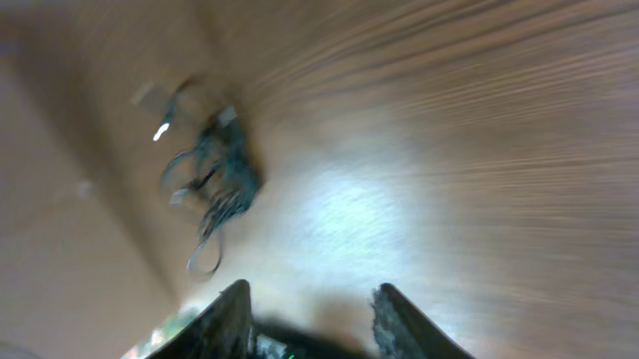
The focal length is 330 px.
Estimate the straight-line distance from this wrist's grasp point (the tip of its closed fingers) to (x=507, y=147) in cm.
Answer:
15.0

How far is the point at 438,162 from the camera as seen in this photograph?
0.701 ft

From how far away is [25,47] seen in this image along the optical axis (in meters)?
0.56

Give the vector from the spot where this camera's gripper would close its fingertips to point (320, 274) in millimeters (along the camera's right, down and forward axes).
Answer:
(5, 76, 278)

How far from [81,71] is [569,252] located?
24.19 inches

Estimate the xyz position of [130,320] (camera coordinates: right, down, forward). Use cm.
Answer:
(-47.3, 36.1, 81.5)

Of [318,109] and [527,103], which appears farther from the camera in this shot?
[318,109]

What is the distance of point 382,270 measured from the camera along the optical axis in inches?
11.99

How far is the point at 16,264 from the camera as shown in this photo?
2.200ft

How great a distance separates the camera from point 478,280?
245 millimetres

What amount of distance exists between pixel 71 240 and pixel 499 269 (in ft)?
2.86

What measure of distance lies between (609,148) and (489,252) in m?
0.10

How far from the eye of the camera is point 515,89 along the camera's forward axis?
16.7 cm

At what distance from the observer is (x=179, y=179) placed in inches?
18.43

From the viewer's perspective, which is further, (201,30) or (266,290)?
(266,290)

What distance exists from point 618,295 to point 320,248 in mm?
234

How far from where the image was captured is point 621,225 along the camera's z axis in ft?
0.56

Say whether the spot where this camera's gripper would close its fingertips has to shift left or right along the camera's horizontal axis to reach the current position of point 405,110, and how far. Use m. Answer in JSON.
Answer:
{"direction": "right", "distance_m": 0.058}

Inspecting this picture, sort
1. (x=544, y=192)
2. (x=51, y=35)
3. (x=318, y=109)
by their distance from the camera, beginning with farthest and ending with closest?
(x=51, y=35) → (x=318, y=109) → (x=544, y=192)

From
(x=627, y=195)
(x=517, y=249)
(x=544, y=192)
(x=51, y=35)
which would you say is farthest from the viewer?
(x=51, y=35)

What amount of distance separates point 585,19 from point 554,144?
0.06 meters

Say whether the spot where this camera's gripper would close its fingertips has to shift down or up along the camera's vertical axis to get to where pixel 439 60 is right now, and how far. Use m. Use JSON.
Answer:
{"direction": "up", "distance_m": 0.101}

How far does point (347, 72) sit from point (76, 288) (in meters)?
0.84

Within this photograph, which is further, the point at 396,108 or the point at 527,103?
the point at 396,108

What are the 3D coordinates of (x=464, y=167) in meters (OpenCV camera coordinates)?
(0.094, -0.007, 0.205)

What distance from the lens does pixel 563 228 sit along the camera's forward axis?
0.19 metres

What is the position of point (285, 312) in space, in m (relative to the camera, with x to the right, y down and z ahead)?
(-0.048, 0.205, 0.493)
